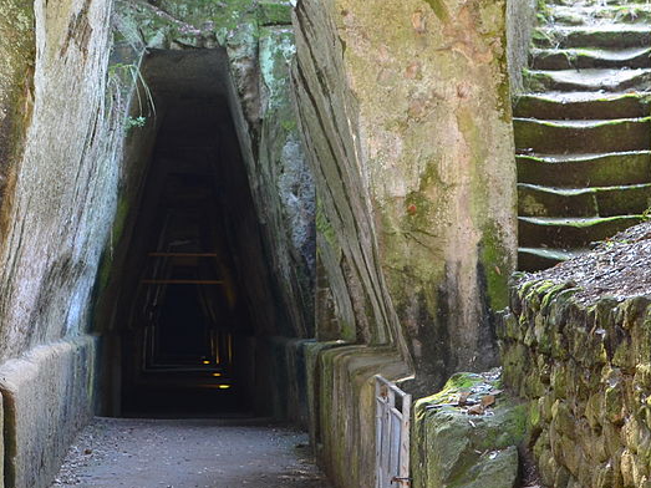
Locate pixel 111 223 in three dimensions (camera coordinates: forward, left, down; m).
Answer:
(14.28, 2.26, -0.22)

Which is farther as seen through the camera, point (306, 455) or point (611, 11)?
point (306, 455)

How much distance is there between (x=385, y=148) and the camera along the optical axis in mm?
7984

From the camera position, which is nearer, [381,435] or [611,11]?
[381,435]

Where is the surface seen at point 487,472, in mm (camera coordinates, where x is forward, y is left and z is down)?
(6092, -703, 1002)

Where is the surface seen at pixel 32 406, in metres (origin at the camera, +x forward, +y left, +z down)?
(8.94, 1.95, 1.08)

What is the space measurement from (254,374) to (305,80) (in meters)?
11.3

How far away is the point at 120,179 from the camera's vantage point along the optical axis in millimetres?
14179

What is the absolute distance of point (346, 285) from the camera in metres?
11.0

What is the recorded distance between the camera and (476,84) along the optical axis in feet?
26.3

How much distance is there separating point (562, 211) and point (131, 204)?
322 inches

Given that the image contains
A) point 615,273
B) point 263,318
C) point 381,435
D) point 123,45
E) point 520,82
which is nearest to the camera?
point 615,273

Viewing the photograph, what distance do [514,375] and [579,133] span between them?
246 centimetres

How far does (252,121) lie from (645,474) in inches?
403

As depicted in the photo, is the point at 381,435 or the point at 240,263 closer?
the point at 381,435

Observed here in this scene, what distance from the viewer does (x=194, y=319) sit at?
3496 centimetres

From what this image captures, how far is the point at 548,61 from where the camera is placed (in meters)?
9.87

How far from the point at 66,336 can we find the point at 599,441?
828 centimetres

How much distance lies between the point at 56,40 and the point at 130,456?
20.4ft

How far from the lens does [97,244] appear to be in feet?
43.6

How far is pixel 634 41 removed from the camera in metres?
10.2

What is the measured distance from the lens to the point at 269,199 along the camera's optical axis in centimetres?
1468

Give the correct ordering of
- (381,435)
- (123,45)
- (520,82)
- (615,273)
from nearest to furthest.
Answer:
1. (615,273)
2. (381,435)
3. (520,82)
4. (123,45)
